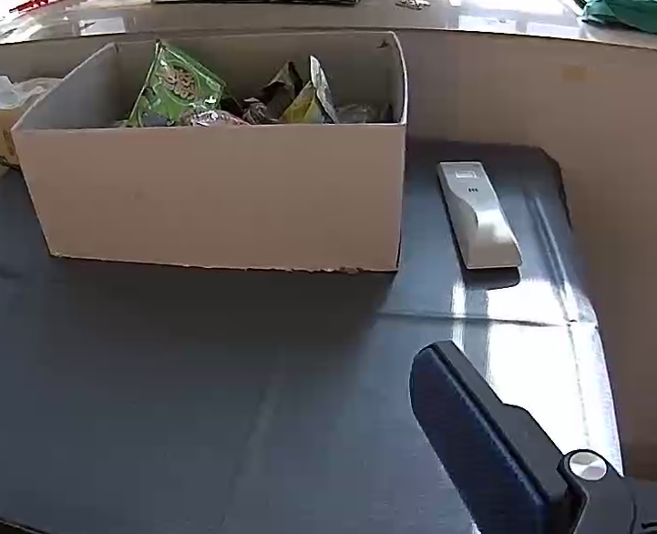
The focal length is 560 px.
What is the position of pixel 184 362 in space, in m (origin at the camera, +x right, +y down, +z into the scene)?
(-0.091, 0.063, 0.351)

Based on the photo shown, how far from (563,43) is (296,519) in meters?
0.482

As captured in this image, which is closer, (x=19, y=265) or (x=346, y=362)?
(x=346, y=362)

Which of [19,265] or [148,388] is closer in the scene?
[148,388]

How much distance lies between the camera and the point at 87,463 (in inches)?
11.30

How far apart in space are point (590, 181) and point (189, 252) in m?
0.446

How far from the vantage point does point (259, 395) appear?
0.334m

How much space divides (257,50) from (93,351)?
0.325m

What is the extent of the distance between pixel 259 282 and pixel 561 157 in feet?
1.215

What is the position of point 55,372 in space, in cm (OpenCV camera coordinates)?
(-17.6, 7.5, 33.6)

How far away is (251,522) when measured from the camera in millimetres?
269

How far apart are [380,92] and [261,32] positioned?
133 millimetres

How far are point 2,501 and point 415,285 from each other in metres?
0.307

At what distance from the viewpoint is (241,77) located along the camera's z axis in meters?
0.527

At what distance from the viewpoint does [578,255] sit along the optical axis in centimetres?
43.5

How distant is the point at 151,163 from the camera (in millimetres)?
364

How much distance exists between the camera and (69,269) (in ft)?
1.362

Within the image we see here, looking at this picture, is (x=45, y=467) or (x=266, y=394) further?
(x=266, y=394)

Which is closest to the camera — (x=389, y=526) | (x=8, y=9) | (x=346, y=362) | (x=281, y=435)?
(x=389, y=526)

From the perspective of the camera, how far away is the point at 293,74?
0.494 metres

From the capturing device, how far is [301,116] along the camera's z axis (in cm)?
42.2

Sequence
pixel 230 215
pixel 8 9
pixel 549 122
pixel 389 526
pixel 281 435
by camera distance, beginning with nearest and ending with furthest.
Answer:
pixel 389 526 → pixel 281 435 → pixel 230 215 → pixel 549 122 → pixel 8 9

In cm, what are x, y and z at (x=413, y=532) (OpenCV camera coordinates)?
(5.1, 13.6, 26.7)
